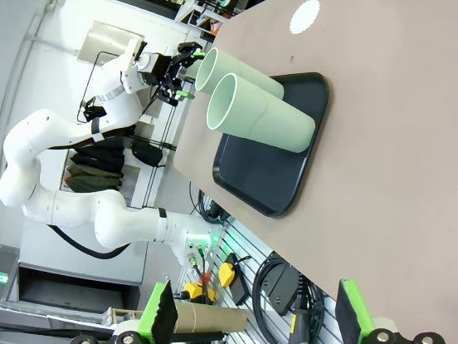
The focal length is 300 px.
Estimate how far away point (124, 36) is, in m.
3.521
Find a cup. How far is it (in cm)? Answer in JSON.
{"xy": [243, 111], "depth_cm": 39.1}
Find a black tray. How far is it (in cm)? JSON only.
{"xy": [261, 174], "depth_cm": 57.9}
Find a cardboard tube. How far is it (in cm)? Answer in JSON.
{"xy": [197, 317], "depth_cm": 69.0}
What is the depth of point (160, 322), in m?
0.112
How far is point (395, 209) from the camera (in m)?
0.324
